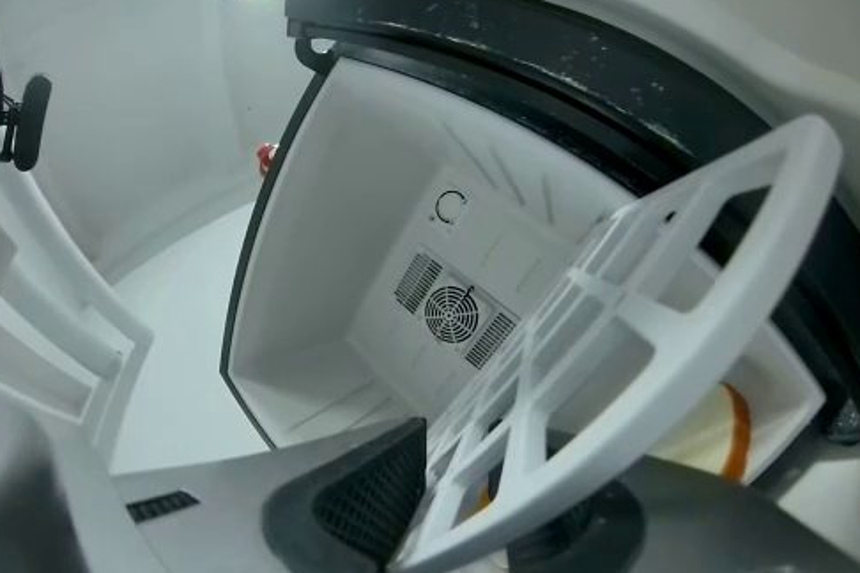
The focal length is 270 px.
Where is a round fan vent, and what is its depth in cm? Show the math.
Location: (450, 310)
Endpoints: (451, 287), (451, 342)
Size in pixels = 342 - 287 = 55 px
Real size ≈ 7.8 cm
Distance = focal length * real size / size in pixels = 270 * 7.8 / 55 = 38.3 cm
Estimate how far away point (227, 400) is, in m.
0.699
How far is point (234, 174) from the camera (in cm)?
155.1
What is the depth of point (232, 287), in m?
0.240
